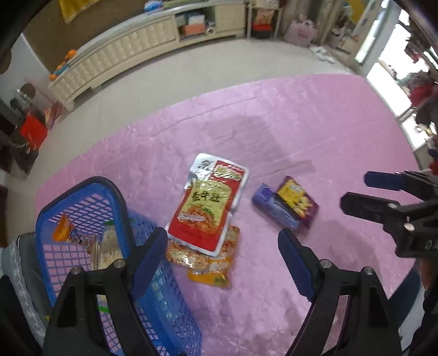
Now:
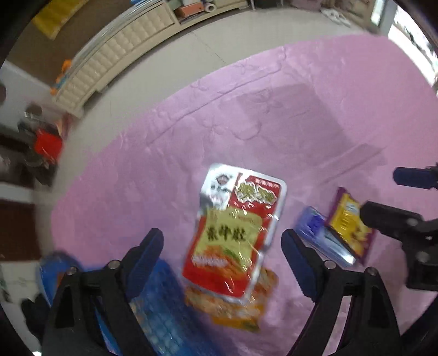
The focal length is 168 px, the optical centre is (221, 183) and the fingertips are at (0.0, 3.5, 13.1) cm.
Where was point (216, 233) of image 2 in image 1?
[199, 195]
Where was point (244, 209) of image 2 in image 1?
[219, 182]
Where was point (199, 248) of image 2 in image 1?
[184, 207]
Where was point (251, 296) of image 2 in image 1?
[221, 249]
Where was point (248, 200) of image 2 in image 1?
[222, 177]
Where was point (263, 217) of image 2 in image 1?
[232, 187]
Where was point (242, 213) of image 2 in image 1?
[218, 184]
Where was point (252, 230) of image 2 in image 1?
[224, 196]
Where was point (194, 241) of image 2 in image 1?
[181, 202]
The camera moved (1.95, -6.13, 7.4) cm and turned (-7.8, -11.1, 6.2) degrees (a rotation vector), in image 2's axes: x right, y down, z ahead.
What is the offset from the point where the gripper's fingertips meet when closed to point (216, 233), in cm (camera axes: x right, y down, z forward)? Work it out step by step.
Match in image 1: (199, 195)
Lens distortion: small
Without the rotation = (199, 195) rotated by (7.8, 11.1, -6.2) degrees = (232, 173)
Shift in y = 173 − 233 = -60 px
Pixels from centre = 173 − 183 = -10 px
Depth = (focal length × move down − pixels from centre × move ahead) / shift = (168 × (-6.13) − (-10) × 7.4) / (-60) = (-1029.84 − (-74)) / (-60) = -955.84 / (-60) = 15.9 cm
Right of the camera = (x − centre x) × depth / focal length = (216 − 221) × 15.9 / 168 = -0.5 cm
Down from the camera = (y − centre y) × depth / focal length = (233 − 183) × 15.9 / 168 = 4.7 cm
Offset = (right, down, depth) − fingertips = (-0.5, 4.7, 15.9) − (0.0, 3.5, 13.1) = (-0.5, 1.2, 2.8) cm
If I closed now, would that point be between the fingertips? no
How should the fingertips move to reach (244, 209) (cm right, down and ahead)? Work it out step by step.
Match in image 1: (219, 182)
Lens distortion: small
Without the rotation = (219, 182) rotated by (7.8, 11.1, -6.2) degrees = (251, 157)
Shift in y = 157 − 209 = -52 px
Pixels from centre = 157 − 183 = -26 px
Depth = (focal length × move down − pixels from centre × move ahead) / shift = (168 × (-6.13) − (-26) × 7.4) / (-52) = (-1029.84 − (-192.4)) / (-52) = -837.44 / (-52) = 16.1 cm
Right of the camera = (x − centre x) × depth / focal length = (244 − 221) × 16.1 / 168 = 2.2 cm
Down from the camera = (y − centre y) × depth / focal length = (209 − 183) × 16.1 / 168 = 2.5 cm
Offset = (right, down, depth) − fingertips = (2.2, 2.5, 16.1) − (0.0, 3.5, 13.1) = (2.2, -1.0, 3.0) cm
If I closed now, would that point be between the fingertips? no
